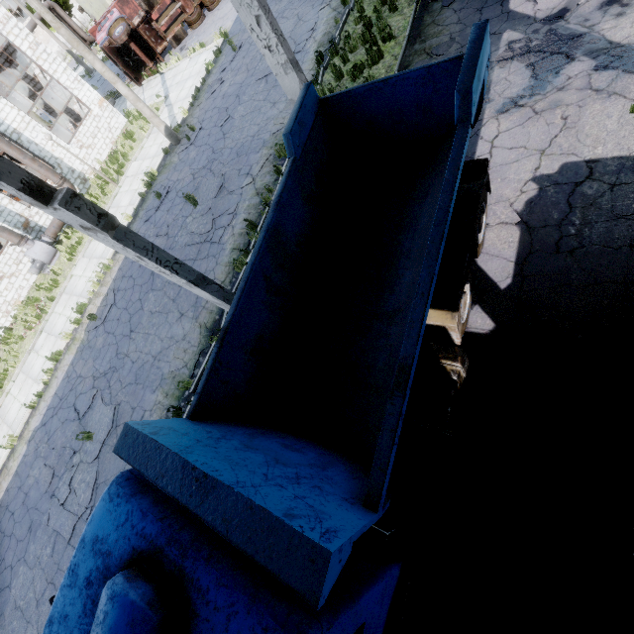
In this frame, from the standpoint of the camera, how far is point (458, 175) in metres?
3.64

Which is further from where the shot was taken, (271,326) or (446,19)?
(446,19)

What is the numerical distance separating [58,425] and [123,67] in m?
23.5

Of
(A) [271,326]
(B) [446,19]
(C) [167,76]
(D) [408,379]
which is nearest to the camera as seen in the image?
(D) [408,379]

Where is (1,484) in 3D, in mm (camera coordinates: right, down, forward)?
(-11726, 6240, 11781)

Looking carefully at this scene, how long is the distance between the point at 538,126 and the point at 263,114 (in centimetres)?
985

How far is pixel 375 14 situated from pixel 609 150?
9.99 meters

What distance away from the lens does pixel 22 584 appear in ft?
30.0

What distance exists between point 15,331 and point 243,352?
19309 mm

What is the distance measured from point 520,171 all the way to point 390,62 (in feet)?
20.5

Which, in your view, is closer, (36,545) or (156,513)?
(156,513)

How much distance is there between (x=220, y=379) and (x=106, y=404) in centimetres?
834

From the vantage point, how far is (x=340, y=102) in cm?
546

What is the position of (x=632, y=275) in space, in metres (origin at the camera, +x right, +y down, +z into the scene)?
(4.90, -0.64, 4.92)

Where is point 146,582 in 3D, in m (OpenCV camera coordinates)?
(-1.41, 2.20, 2.62)

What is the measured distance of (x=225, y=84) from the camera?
1548cm

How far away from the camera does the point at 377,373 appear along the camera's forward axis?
443 cm

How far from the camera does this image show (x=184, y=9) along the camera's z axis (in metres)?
20.8

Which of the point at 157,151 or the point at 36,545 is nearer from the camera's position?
the point at 36,545

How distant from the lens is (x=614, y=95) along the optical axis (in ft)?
20.0

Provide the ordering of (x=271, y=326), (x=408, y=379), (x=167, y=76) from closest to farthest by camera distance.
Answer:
(x=408, y=379) < (x=271, y=326) < (x=167, y=76)

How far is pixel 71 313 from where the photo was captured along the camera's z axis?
1433cm

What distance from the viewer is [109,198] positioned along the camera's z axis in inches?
687
